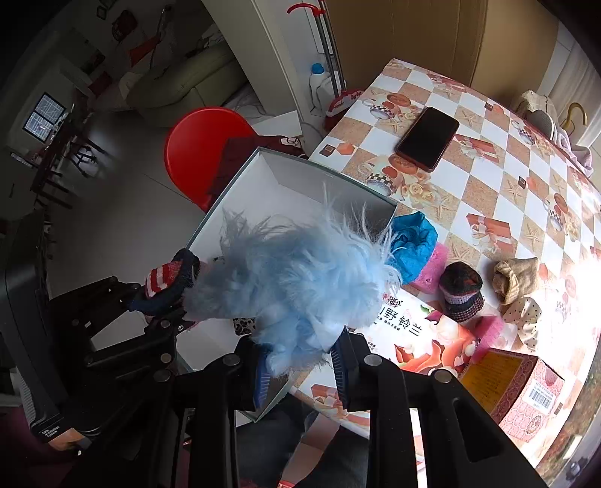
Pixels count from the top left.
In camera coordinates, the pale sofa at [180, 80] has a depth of 772 mm.
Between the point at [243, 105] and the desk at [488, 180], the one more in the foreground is the desk at [488, 180].
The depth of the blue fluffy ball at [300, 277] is 87 mm.
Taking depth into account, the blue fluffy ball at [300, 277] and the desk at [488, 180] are 423 mm apart.
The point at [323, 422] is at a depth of 672 mm.
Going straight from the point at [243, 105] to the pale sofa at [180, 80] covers 567 mm.
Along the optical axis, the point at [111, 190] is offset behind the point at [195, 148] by 890 mm.
